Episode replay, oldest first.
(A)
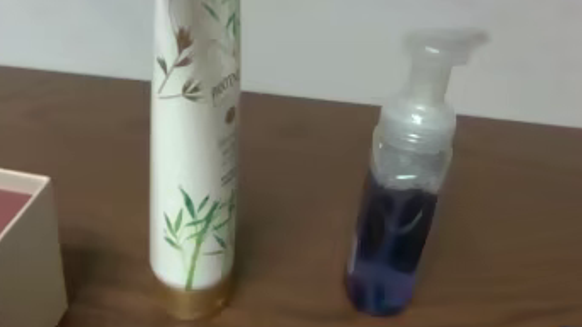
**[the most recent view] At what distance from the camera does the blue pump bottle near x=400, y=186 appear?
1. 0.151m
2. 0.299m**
2.

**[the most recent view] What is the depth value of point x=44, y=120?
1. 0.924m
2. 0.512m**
2.

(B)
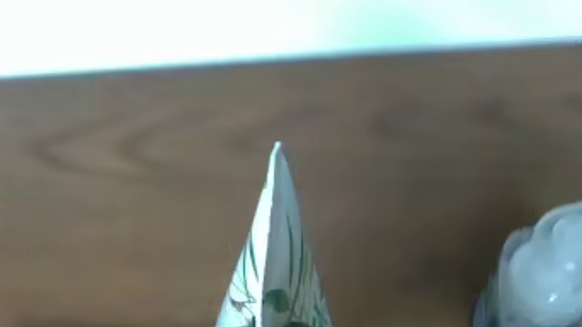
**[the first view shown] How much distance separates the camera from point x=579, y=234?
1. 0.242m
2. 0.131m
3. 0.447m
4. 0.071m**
3.

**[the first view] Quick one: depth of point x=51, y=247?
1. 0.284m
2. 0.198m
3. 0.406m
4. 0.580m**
1.

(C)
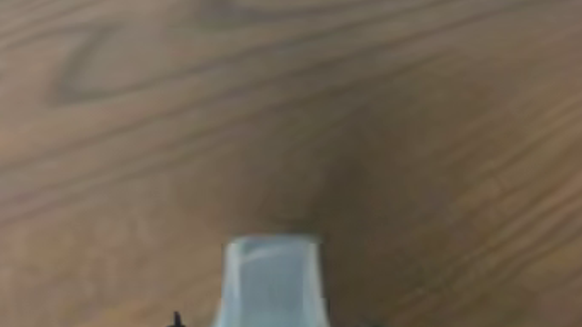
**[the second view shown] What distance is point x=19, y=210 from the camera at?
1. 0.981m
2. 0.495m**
2.

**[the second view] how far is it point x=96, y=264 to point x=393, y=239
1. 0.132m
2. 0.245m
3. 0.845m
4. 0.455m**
2.

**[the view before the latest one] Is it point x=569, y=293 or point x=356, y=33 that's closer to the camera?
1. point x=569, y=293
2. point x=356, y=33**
1.

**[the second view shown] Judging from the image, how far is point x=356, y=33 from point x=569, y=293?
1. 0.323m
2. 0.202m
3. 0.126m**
1.

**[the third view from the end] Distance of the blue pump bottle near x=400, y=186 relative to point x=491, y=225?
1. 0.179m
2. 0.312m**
1.

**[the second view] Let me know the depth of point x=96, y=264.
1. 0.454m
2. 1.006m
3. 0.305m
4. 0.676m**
1.

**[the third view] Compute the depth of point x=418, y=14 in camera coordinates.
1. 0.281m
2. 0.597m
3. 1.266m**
1.

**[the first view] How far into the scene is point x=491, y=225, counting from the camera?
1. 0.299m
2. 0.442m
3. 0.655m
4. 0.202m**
2.

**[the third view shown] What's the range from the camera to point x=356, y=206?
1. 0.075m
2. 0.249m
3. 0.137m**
2.

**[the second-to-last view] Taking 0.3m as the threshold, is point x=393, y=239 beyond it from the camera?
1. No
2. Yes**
2.

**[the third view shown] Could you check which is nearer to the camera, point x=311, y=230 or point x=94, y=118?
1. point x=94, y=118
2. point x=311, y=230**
2.

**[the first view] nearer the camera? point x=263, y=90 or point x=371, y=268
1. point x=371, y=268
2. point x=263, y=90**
1.

